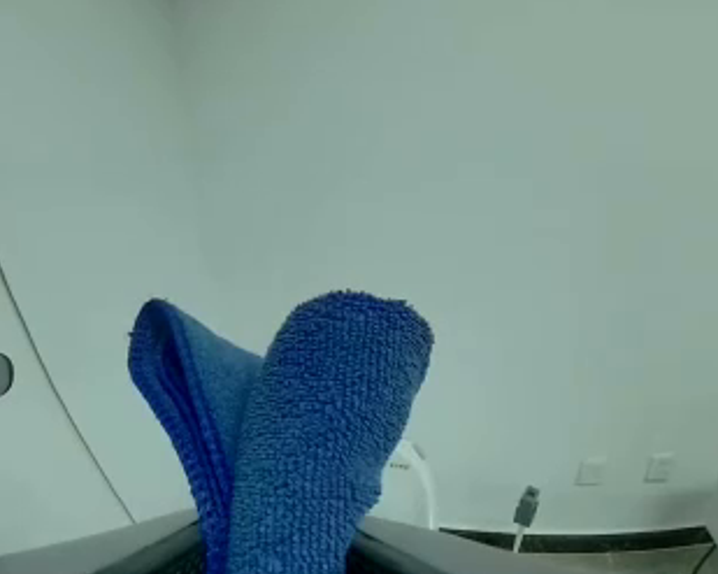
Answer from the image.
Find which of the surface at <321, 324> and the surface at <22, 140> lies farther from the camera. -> The surface at <22, 140>
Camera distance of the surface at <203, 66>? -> About 45.0 inches
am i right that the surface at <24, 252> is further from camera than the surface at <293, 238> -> No
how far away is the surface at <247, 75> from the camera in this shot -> About 44.2 inches
